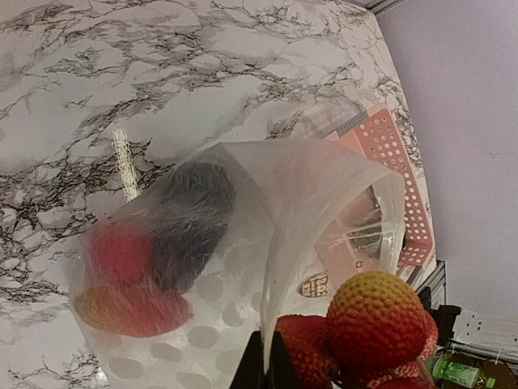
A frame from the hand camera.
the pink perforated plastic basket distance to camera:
43.1 centimetres.
